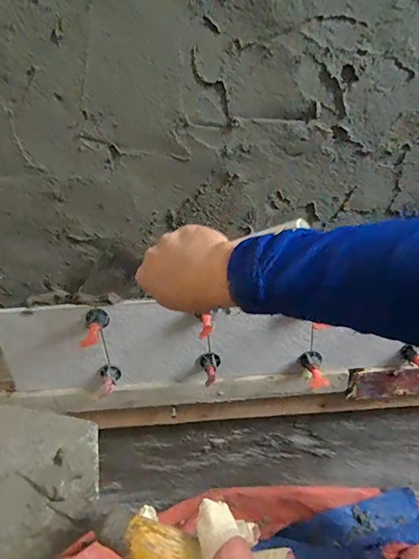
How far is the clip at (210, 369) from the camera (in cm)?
61.9
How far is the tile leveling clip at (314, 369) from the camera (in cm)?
61.9
